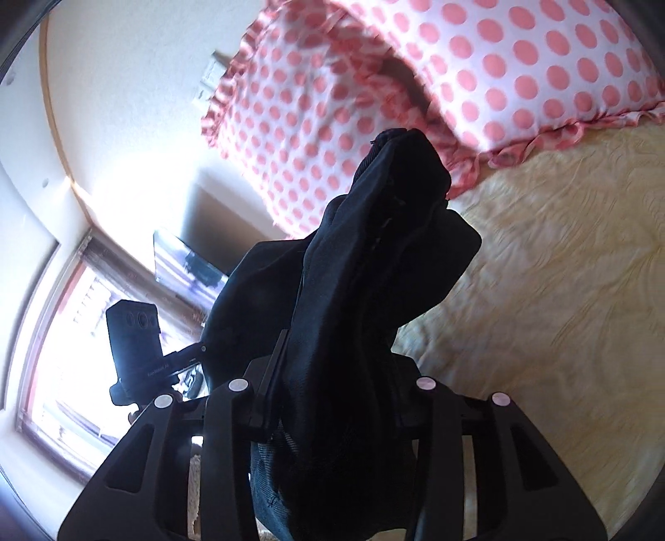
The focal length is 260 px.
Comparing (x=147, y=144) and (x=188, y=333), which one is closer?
(x=147, y=144)

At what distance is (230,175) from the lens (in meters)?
0.753

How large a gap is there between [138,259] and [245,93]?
2.954 meters

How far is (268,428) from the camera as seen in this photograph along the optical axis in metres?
0.068

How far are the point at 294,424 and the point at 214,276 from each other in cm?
113.9

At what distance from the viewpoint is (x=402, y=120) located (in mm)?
338

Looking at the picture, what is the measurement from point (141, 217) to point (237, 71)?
139.2cm

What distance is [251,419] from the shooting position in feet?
0.223

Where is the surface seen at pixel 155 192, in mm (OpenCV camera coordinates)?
(-871, -388, 1004)

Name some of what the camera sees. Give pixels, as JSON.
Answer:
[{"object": "pants", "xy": [374, 291]}]

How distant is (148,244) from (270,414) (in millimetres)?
2248

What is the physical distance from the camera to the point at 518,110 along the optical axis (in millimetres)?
192

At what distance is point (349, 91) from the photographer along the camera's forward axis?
0.325m

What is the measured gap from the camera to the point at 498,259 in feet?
0.668

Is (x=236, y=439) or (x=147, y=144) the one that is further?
(x=147, y=144)

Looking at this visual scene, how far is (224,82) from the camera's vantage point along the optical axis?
444 millimetres

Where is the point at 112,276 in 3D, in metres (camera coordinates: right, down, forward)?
(-2.863, 0.066, 2.422)

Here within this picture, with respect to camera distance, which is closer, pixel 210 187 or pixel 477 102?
pixel 477 102
